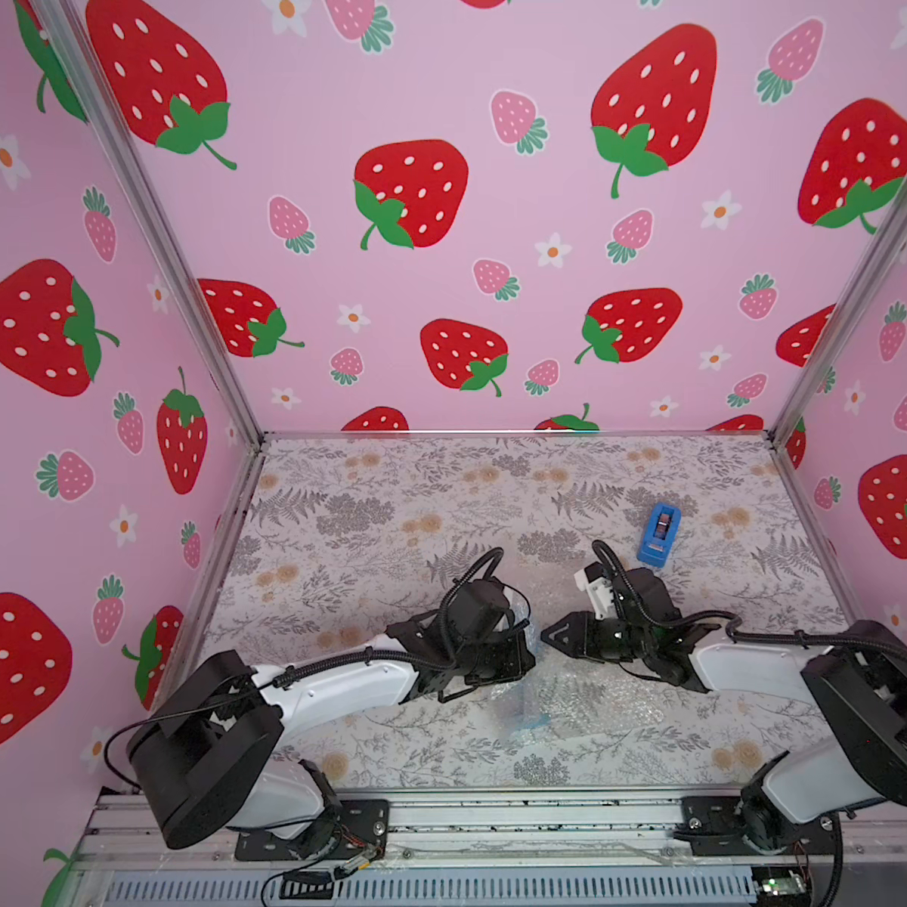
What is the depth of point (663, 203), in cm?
89.4
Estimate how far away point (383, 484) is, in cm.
115.8
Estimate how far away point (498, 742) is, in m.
0.830
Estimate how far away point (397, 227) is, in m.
0.920
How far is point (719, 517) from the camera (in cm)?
110.5
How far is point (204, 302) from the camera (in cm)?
101.3
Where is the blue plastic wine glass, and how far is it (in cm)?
(518, 709), 79.4 cm
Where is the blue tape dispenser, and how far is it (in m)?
(661, 527), 1.026 m
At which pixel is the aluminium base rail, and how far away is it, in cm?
(443, 847), 74.5 cm
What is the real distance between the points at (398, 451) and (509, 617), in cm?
62.0
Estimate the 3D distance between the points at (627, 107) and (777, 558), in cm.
80.3
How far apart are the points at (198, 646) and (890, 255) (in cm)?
134.4
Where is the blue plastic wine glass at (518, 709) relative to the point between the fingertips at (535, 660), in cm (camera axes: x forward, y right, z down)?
-4.2, -2.8, 5.7
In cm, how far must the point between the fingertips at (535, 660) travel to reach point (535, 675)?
6.8
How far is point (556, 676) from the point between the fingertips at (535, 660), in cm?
8.0
